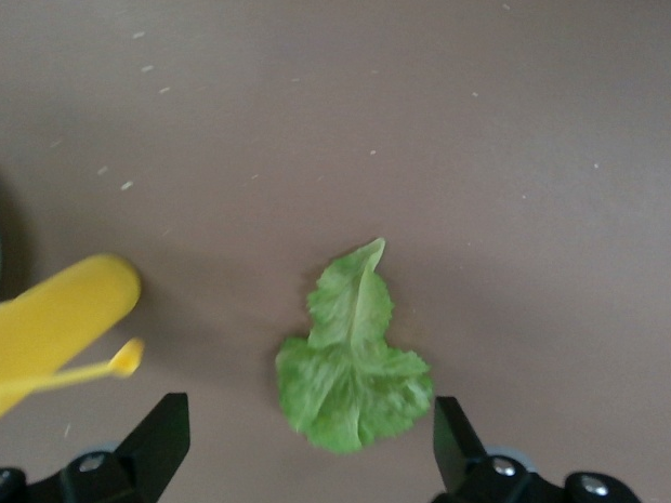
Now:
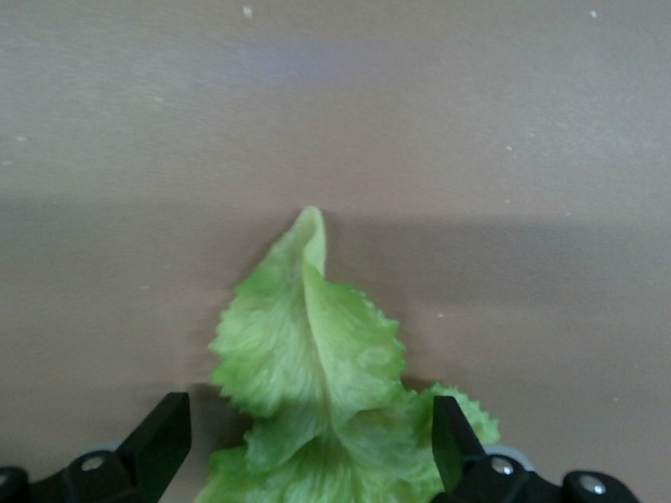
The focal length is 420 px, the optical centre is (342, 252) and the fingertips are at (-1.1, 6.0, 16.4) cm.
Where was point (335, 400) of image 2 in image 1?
[355, 327]
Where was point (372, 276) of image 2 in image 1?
[393, 278]
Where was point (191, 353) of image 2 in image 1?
[300, 283]
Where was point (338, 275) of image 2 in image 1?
[380, 272]
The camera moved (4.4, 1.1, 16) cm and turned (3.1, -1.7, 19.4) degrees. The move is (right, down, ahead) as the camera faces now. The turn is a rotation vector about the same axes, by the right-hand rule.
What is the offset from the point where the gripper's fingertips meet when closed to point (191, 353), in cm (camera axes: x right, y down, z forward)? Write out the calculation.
In image 1: (300, 283)
Lens distortion: small
Without the rotation = (300, 283) rotated by (-3.1, 1.7, -19.4) degrees = (329, 316)
Parallax in x = 329 − 191 = 138 px
Pixels from centre = 329 − 342 = -13 px
Depth = (focal length × move right − pixels from centre × move ahead) ÷ parallax = (420 × 4.4 − (-13) × 16) ÷ 138 = (1848 − (-208)) ÷ 138 = 2056 ÷ 138 = 14.9 cm
Right of the camera = (x − centre x) × depth ÷ focal length = (191 − 342) × 14.9 ÷ 420 = -5.4 cm
Down from the camera = (y − centre y) × depth ÷ focal length = (353 − 252) × 14.9 ÷ 420 = 3.6 cm
Offset = (right, down, depth) − fingertips = (-5.4, 3.6, 14.9) − (-1.1, 6.0, 16.4) = (-4.3, -2.4, -1.5) cm
Would the fingertips close on that exact spot? no
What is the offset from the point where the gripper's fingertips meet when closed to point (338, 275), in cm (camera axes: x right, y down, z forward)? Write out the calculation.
In image 1: (380, 272)
Lens distortion: small
Without the rotation = (380, 272) rotated by (-3.1, 1.7, -19.4) degrees = (401, 279)
Parallax in x = 401 − 338 = 63 px
Pixels from centre = 401 − 342 = 59 px
Depth = (focal length × move right − pixels from centre × move ahead) ÷ parallax = (420 × 4.4 − 59 × 16) ÷ 63 = (1848 − 944) ÷ 63 = 904 ÷ 63 = 14.3 cm
Right of the camera = (x − centre x) × depth ÷ focal length = (338 − 342) × 14.3 ÷ 420 = -0.1 cm
Down from the camera = (y − centre y) × depth ÷ focal length = (275 − 252) × 14.3 ÷ 420 = 0.8 cm
Offset = (right, down, depth) − fingertips = (-0.1, 0.8, 14.3) − (-1.1, 6.0, 16.4) = (1.0, -5.2, -2.1) cm
Would the fingertips close on that exact spot? no
